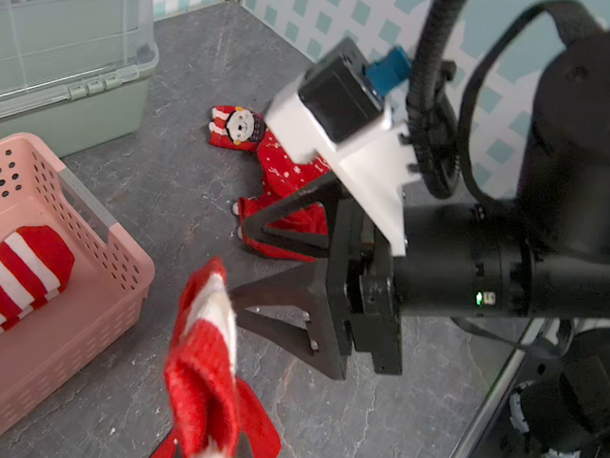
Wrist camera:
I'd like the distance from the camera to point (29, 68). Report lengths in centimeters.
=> I'd say 34.9 cm.
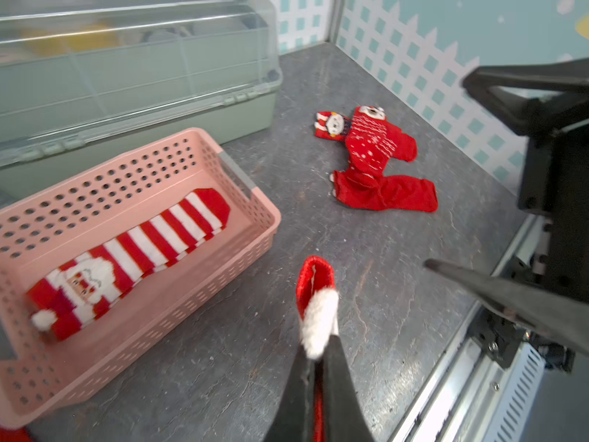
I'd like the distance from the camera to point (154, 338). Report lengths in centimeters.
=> I'd say 31.2 cm.
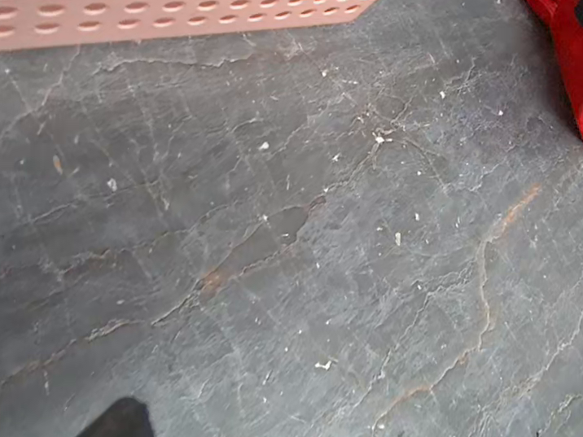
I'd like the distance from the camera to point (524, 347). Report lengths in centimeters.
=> I'd say 32.7 cm.
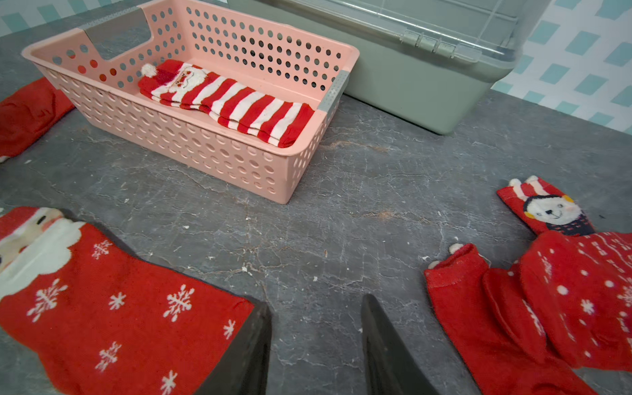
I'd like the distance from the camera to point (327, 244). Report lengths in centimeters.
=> I'd say 23.0 cm.
